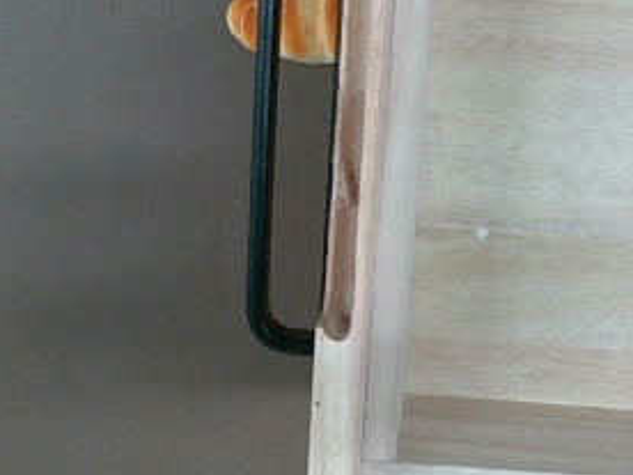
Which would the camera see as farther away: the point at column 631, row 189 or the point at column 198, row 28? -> The point at column 198, row 28.
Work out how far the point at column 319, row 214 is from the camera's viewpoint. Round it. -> About 0.63 m.
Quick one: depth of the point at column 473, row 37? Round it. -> About 0.38 m.
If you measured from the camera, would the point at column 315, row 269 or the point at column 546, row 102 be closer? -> The point at column 546, row 102.
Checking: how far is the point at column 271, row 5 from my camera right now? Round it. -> About 0.34 m.
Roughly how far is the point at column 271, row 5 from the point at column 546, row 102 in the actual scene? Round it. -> About 0.13 m.
